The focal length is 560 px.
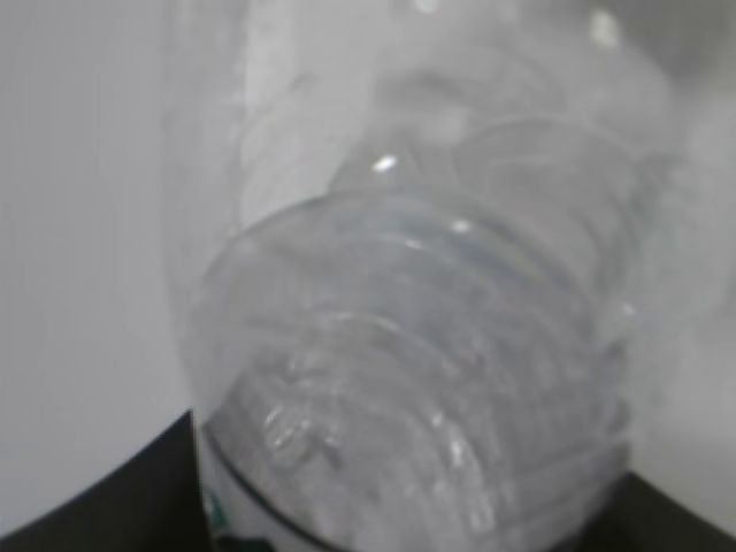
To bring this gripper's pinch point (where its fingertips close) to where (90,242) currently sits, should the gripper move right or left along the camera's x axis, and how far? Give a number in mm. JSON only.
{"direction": "left", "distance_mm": 159}

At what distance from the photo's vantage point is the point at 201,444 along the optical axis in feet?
0.294

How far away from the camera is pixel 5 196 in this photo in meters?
0.297

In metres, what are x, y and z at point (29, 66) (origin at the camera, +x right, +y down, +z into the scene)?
(-0.181, -0.102, 0.304)

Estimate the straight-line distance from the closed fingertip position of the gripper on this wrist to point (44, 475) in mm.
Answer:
271

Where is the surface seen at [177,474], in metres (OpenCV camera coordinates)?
(-0.027, 0.031, 0.082)

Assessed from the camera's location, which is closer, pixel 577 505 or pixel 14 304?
pixel 577 505

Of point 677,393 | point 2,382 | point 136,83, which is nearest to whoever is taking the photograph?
point 677,393

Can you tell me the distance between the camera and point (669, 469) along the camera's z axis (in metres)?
0.193

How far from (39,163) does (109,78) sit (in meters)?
0.065

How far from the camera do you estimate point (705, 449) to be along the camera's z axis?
18.5cm

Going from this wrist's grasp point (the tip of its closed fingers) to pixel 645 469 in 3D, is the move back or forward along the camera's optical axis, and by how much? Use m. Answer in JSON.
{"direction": "forward", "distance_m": 0.078}

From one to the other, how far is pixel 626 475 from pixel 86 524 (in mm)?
74

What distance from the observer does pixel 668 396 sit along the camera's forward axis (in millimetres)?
194

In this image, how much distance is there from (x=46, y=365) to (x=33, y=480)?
2.41 inches

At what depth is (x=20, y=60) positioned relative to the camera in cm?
30.1

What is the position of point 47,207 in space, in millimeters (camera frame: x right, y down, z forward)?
(-174, -27, 310)

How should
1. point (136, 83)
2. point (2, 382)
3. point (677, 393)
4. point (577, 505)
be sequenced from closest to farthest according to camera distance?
point (577, 505) → point (677, 393) → point (2, 382) → point (136, 83)

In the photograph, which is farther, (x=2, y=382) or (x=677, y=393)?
(x=2, y=382)

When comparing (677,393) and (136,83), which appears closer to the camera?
(677,393)

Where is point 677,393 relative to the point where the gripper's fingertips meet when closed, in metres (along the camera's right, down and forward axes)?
(0.102, 0.014, 0.071)

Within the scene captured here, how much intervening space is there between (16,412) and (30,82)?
17.5 centimetres

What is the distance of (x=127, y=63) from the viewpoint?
34.0 centimetres

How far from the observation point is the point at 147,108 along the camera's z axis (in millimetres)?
341

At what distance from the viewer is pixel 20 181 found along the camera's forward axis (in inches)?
11.86

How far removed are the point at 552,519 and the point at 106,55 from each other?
34.2cm
